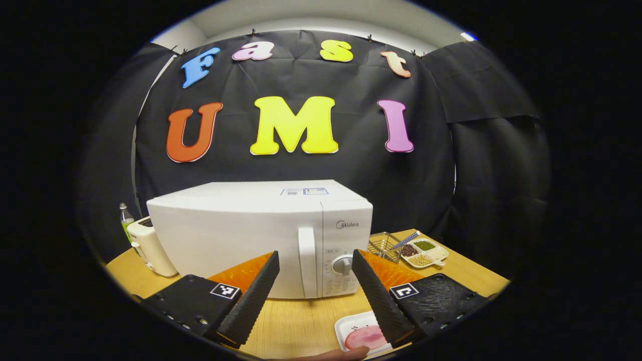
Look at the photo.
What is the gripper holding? The gripper is open and doesn't appear to be holding anything.
What distance is the spot at <253, 157> from the camera at? 561 mm
I want to know how far the spot at <316, 262> is from the camera. 212 mm
For this image, determine the depth of the spot at <393, 133>. 616 mm
From this vantage point, how far off is the microwave at <260, 235>? 197 mm
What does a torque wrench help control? It helps control how tightly a bolt or nut is fastened.
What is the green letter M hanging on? The letter M is yellow, not green, and it is on a black curtain.
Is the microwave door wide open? No, the microwave door is closed.
